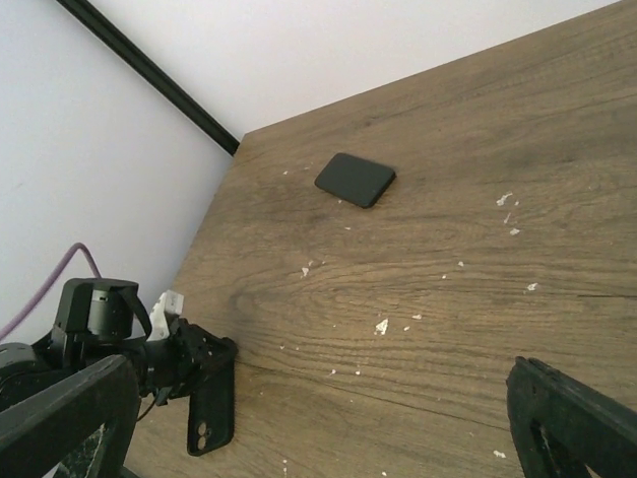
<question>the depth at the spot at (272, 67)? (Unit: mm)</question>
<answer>The depth is 749 millimetres.</answer>
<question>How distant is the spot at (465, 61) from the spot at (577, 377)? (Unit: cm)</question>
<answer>Somewhere around 48.1 centimetres.</answer>
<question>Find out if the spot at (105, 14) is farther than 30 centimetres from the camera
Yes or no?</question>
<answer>Yes</answer>
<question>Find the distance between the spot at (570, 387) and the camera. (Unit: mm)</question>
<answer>It's roughly 76 millimetres from the lens.</answer>
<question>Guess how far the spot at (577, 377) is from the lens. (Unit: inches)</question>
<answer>About 12.5 inches.</answer>
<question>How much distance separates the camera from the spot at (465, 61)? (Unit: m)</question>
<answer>It's roughly 0.606 metres from the lens.</answer>
